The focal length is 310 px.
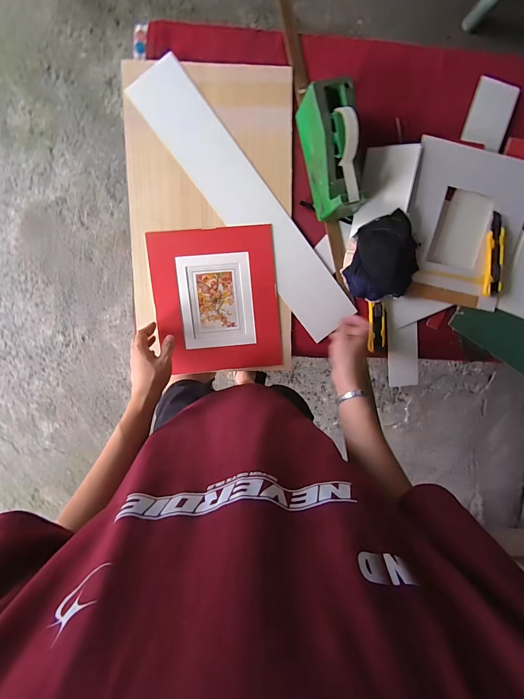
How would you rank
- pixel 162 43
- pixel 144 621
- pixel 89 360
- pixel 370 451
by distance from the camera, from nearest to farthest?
pixel 144 621 → pixel 370 451 → pixel 162 43 → pixel 89 360

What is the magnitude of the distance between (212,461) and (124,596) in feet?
0.520

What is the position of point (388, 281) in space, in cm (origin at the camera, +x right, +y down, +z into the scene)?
(24.9, -13.4, 61.7)

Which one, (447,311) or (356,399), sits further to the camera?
(447,311)

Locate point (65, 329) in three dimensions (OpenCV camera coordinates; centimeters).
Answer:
(-84.5, -8.4, 134.1)

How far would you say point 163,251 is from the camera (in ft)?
1.997

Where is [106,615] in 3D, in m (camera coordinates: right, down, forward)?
(-0.100, 0.171, 0.201)

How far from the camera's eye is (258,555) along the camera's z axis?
0.770 ft

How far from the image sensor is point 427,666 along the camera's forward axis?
0.571ft

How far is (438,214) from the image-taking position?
607mm

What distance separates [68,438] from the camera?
1.433 meters

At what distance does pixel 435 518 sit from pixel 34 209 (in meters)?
1.635

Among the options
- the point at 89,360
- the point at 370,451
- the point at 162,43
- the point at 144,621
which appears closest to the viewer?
the point at 144,621

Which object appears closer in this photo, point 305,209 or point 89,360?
point 305,209

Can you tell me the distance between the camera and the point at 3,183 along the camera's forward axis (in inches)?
49.44

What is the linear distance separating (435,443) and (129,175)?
5.577 feet

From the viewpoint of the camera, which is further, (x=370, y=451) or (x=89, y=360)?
(x=89, y=360)

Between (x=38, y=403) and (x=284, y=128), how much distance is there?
1.460 metres

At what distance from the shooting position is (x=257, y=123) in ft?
1.942

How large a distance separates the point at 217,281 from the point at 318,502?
46.1 cm

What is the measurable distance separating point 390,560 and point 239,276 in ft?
1.703

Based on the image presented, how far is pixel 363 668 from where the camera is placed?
170 millimetres

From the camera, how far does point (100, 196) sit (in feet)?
4.223
